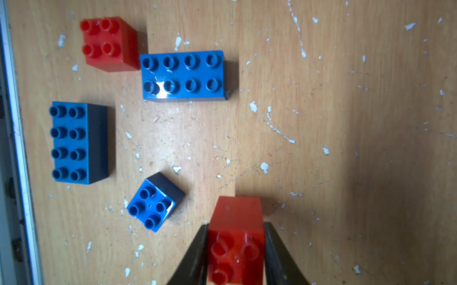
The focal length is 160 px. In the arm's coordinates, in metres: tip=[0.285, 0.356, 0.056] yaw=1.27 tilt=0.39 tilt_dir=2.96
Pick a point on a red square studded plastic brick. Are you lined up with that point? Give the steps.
Red square studded plastic brick: pixel (235, 249)
Where the gripper would land: (232, 232)
Offset right in the picture ~ 0.003 m
Offset up in the picture ~ -0.001 m
Picture right, in the arm's axes = (cos(yaw), sin(yaw)) = (cos(1.27), sin(1.27)) = (0.296, 0.955)
Picture up, in the arm's axes = (-sin(yaw), cos(yaw)) = (-0.955, 0.296)
Move = offset right * picture right + offset up * picture up = 0.003 * (0.296, 0.955) + (-0.001) * (-0.955, 0.296) = (0.002, 0.003) m
Target = tip + move = (0.285, 0.356) + (0.002, 0.003) = (0.287, 0.359) m
Length of the move = sqrt(0.002**2 + 0.003**2) = 0.004 m
Lined up (within 0.02 m)? 0.004 < 0.02, so yes
